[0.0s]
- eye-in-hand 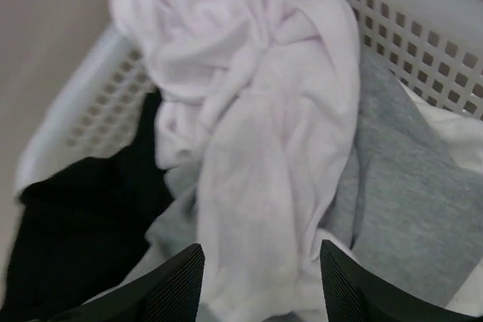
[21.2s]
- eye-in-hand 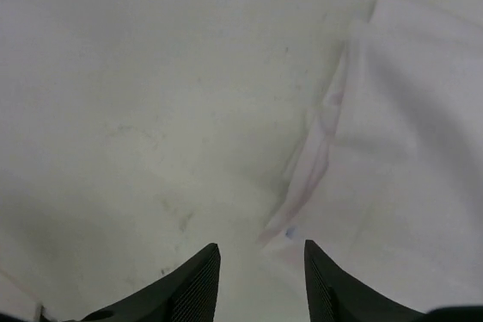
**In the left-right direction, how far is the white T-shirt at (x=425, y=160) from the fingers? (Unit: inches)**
3.5 right

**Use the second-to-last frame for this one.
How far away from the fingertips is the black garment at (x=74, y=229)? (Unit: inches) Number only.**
5.2

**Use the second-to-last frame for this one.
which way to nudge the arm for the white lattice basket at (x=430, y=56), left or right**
right

